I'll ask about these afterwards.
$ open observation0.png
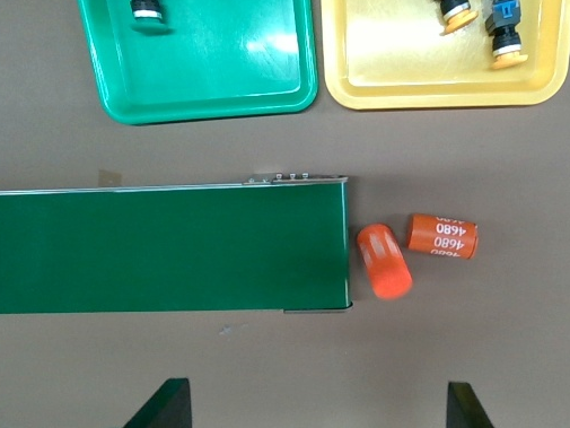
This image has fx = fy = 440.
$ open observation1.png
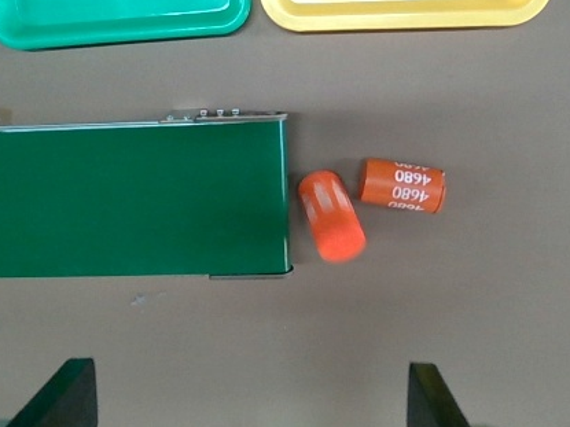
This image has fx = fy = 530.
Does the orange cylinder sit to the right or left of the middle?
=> right
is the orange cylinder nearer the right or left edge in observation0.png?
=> right
